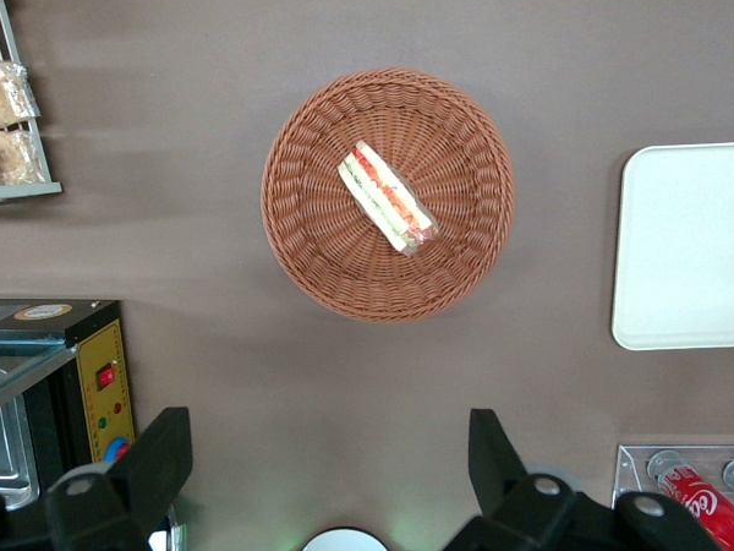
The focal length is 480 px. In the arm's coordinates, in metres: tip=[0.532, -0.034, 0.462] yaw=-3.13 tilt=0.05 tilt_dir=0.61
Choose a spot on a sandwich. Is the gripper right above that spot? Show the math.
Sandwich: at (389, 197)
Spot straight below the gripper: (371, 236)
Error right in the image ≈ 0.022 m
Error up in the image ≈ 0.053 m
Image right, in the arm's axes = (cos(yaw), sin(yaw)) = (cos(-3.13), sin(-3.13)) = (-1.000, -0.012)
Image up, in the arm's axes = (-sin(yaw), cos(yaw)) = (0.012, -1.000)
Move = error right * image right + error up * image up = 0.022 * (-1.000, -0.012) + 0.053 * (0.012, -1.000) = (-0.021, -0.053) m
New position = tip + move = (0.532, -0.034) + (-0.021, -0.053) = (0.511, -0.087) m
Distance to move = sqrt((-0.021)^2 + (-0.053)^2) = 0.057 m
Lined up (within 0.02 m)? 0.057 >= 0.02, so no
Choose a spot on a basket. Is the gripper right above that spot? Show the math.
Basket: at (305, 244)
Spot straight below the gripper: (371, 236)
Error right in the image ≈ -0.084 m
Error up in the image ≈ -0.009 m
Image right, in the arm's axes = (cos(yaw), sin(yaw)) = (cos(-3.13), sin(-3.13)) = (-1.000, -0.012)
Image up, in the arm's axes = (-sin(yaw), cos(yaw)) = (0.012, -1.000)
Move = error right * image right + error up * image up = -0.084 * (-1.000, -0.012) + (-0.009) * (0.012, -1.000) = (0.084, 0.010) m
New position = tip + move = (0.532, -0.034) + (0.084, 0.010) = (0.616, -0.024) m
Distance to move = sqrt(0.084^2 + 0.010^2) = 0.085 m
Lined up (within 0.02 m)? 0.085 >= 0.02, so no
